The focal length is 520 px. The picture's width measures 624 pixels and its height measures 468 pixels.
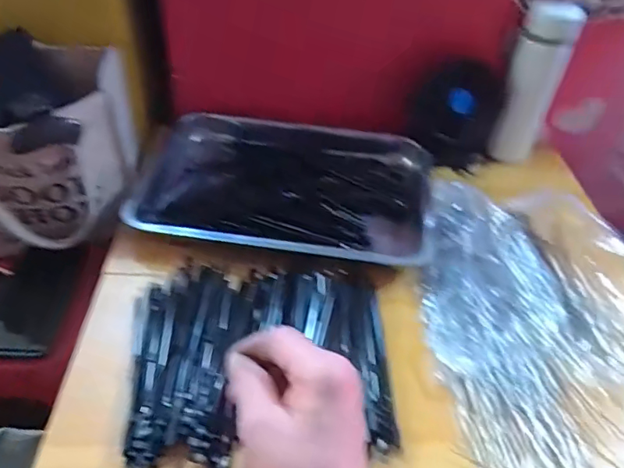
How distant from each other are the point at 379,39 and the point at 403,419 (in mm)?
574

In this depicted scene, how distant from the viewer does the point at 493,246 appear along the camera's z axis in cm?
57.3

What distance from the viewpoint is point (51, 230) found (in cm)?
64.0

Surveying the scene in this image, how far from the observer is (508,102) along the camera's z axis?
0.72m

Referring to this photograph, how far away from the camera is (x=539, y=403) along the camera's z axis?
465mm

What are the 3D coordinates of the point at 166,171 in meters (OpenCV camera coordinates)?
(-0.187, -0.081, 0.669)

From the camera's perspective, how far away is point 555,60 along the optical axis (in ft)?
2.19

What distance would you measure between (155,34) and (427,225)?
0.44 metres

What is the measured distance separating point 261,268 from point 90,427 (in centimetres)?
22.0

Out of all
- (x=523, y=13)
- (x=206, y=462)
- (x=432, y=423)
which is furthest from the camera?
(x=523, y=13)

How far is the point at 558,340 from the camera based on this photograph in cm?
51.2

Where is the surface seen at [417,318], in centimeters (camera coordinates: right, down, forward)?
(10.5, 8.4, 52.6)

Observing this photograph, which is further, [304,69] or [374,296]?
[304,69]

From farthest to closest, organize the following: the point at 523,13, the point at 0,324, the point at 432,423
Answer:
the point at 523,13, the point at 0,324, the point at 432,423

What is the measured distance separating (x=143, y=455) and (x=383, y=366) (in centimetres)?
21.8

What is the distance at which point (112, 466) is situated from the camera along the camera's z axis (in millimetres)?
407

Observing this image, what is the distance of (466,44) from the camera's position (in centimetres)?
80.0

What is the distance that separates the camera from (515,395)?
0.47m

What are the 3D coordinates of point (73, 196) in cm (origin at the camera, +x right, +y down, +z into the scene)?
(-28.7, -4.5, 62.4)

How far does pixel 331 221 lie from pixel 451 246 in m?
0.14

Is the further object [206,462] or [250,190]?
[250,190]

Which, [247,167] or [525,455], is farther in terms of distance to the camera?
[247,167]

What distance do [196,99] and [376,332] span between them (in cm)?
42.6
